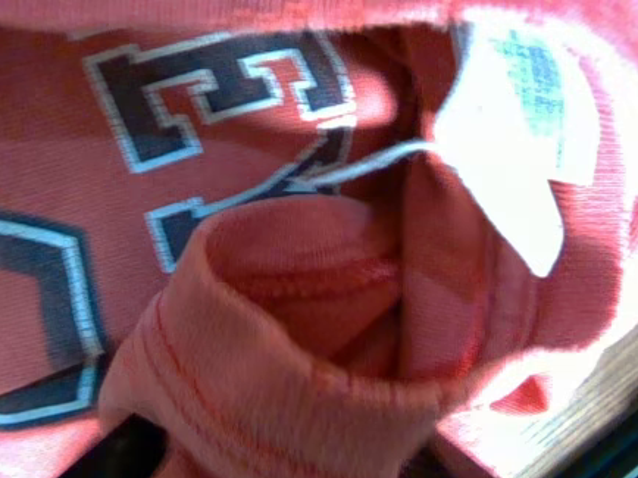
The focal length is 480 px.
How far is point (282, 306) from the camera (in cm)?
8.1
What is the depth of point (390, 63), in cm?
8.6
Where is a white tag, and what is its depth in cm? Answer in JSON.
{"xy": [503, 137], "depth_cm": 8.0}
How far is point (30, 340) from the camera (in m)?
0.087
